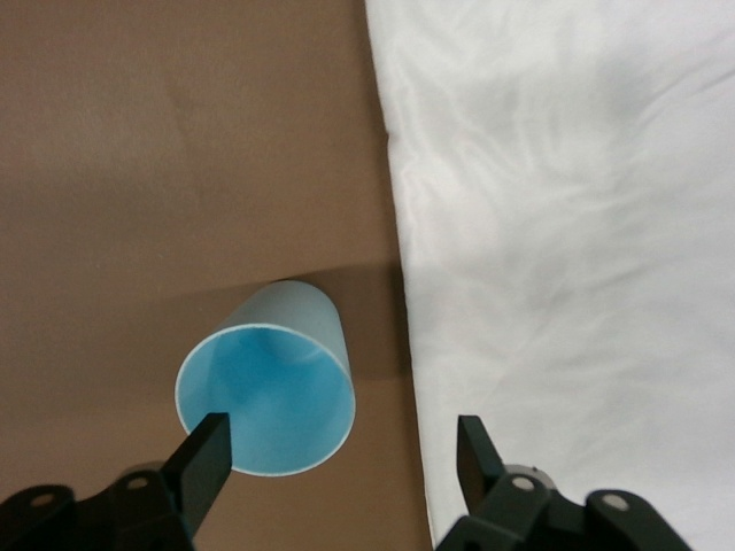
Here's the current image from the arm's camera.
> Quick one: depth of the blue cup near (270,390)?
25.0 cm
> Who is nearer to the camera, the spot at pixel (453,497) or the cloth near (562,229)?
The cloth near (562,229)
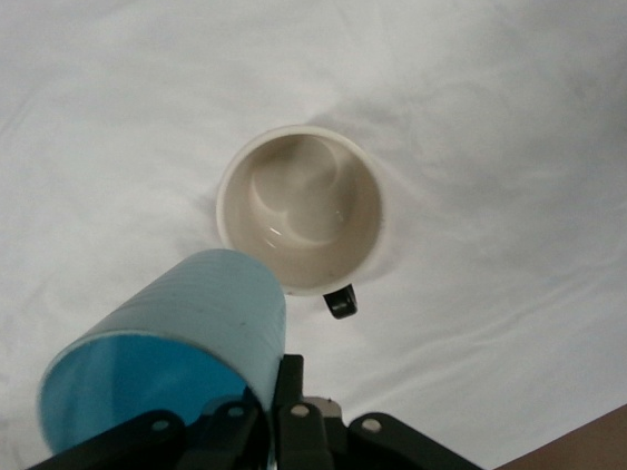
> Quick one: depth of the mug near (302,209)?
31.5 cm
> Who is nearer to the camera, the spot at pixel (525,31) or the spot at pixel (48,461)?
The spot at pixel (48,461)
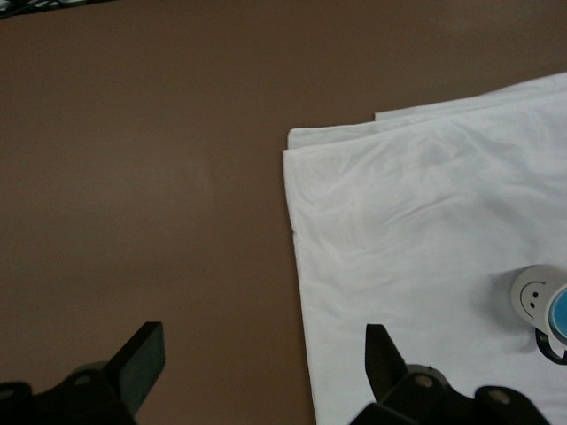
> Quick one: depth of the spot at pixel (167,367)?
53.7 cm
